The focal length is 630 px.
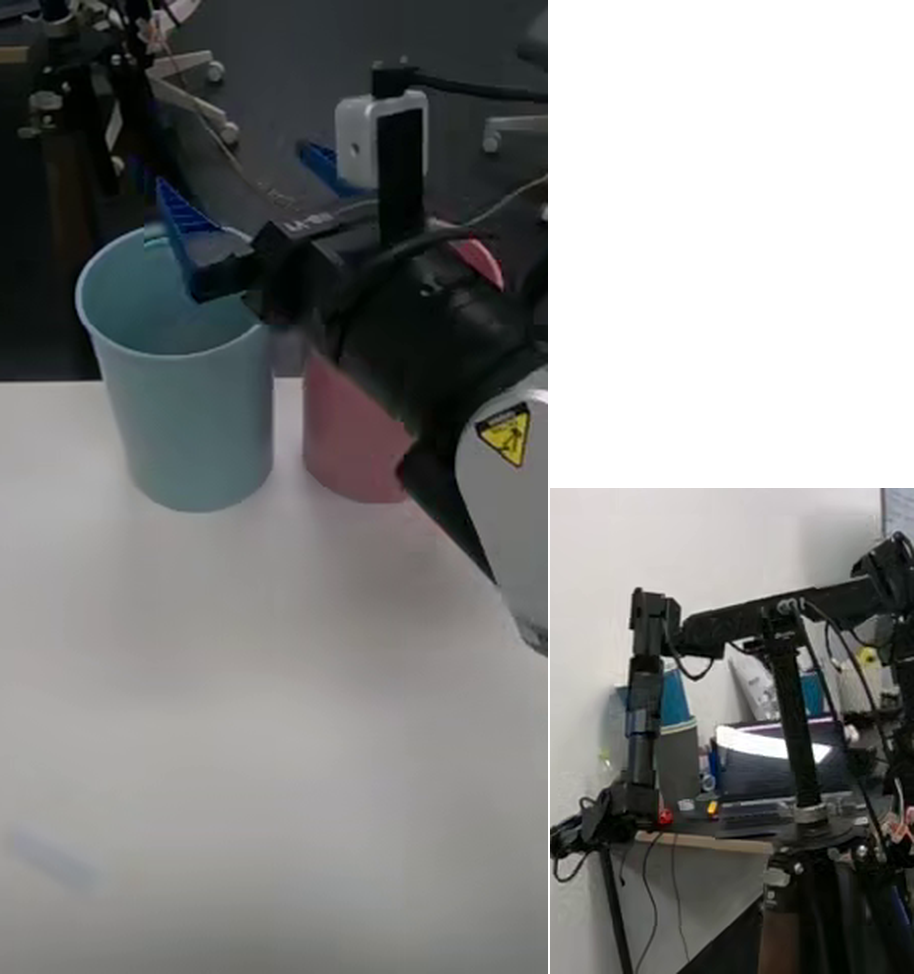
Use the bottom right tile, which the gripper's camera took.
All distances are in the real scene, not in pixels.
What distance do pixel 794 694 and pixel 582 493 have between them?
1340 millimetres

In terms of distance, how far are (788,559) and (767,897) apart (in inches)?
93.71

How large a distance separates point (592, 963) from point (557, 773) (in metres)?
0.580

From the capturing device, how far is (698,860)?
7.372ft

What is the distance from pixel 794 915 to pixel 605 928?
48.64 inches

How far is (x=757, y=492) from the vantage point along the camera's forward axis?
2.701m

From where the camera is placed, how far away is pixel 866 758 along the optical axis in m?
1.964

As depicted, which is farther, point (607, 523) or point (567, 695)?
point (607, 523)

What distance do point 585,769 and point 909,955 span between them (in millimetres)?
1224

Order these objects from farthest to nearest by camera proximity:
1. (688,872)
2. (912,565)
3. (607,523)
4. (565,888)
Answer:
1. (688,872)
2. (607,523)
3. (565,888)
4. (912,565)

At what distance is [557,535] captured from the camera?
174.5 cm

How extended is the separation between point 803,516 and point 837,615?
8.157ft

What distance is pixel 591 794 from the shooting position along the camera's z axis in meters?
1.806

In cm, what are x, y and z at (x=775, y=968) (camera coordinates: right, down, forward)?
(5.3, 28.7, 73.5)

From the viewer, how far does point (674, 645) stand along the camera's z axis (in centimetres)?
74.0

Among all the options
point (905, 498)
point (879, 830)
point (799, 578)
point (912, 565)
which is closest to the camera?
point (879, 830)

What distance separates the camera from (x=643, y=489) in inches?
81.71

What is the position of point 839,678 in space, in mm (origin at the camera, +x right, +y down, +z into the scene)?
(435, -206, 2687)

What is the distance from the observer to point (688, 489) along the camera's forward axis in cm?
228.5

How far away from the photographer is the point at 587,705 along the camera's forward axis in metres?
1.811

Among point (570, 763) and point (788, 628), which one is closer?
point (788, 628)

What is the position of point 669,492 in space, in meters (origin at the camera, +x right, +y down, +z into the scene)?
(-0.210, -0.773, 2.183)

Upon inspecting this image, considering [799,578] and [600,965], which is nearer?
[600,965]
